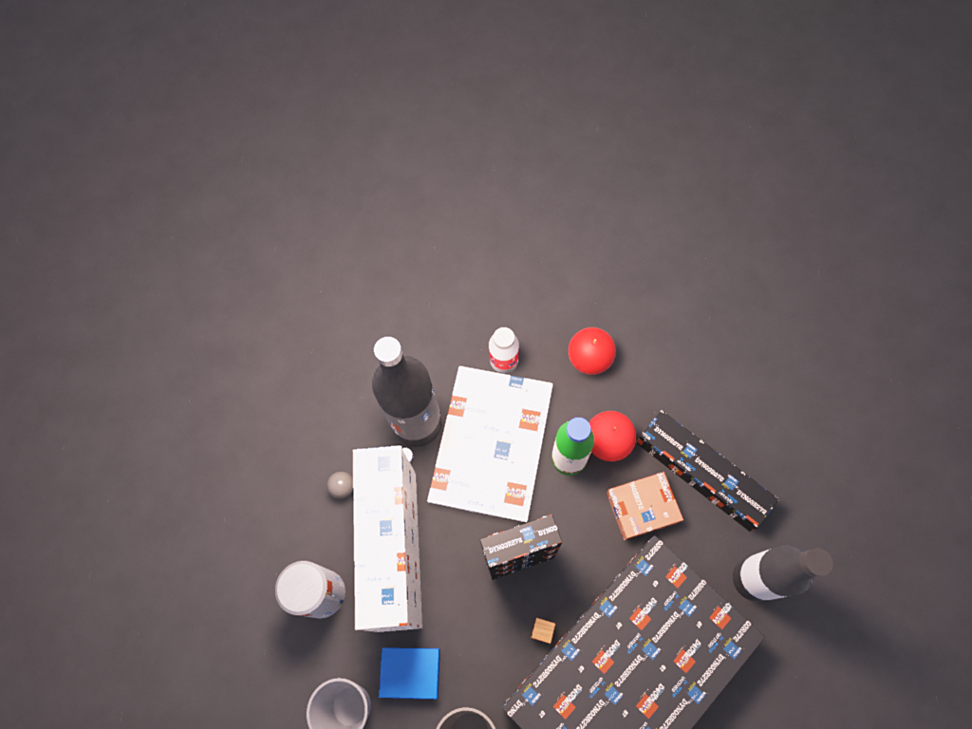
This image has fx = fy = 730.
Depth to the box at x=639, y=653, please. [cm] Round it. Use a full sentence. The depth of the box at x=639, y=653 is 95 centimetres.
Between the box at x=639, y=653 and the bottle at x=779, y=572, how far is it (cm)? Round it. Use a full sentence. The box at x=639, y=653 lies at a distance from the bottle at x=779, y=572 of about 21 centimetres.
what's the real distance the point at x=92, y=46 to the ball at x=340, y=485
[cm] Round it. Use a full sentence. Between the point at x=92, y=46 and the ball at x=340, y=485, the distance is 103 centimetres.
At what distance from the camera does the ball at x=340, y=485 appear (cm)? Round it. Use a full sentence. The ball at x=340, y=485 is at a depth of 106 centimetres.
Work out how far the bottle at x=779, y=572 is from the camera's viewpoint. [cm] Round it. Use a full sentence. From the lens, the bottle at x=779, y=572 is about 88 centimetres away.
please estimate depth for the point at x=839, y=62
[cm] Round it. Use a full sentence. The camera is separated from the point at x=839, y=62 by 135 centimetres.
